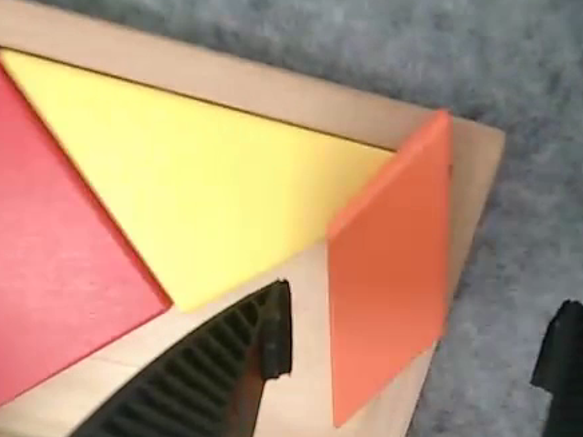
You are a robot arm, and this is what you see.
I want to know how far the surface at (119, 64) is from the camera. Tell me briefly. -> Somewhere near 0.128 m.
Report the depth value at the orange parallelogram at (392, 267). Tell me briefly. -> 0.115 m or so.
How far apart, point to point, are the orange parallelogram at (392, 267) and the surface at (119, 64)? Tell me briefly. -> 0.070 m or so.
